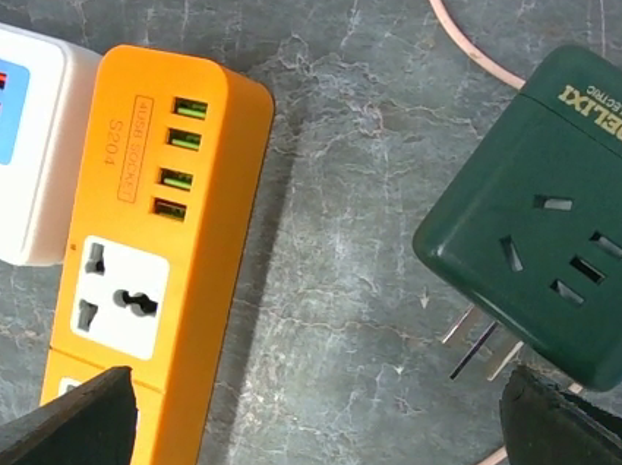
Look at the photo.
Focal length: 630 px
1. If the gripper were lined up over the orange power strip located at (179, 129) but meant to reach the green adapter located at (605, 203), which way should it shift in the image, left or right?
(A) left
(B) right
B
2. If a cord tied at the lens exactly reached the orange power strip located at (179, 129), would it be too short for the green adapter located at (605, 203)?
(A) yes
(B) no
B
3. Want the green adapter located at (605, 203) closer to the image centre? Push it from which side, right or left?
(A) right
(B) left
A
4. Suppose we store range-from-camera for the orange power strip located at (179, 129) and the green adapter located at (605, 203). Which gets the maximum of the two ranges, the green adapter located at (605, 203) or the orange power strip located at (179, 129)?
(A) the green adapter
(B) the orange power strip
B
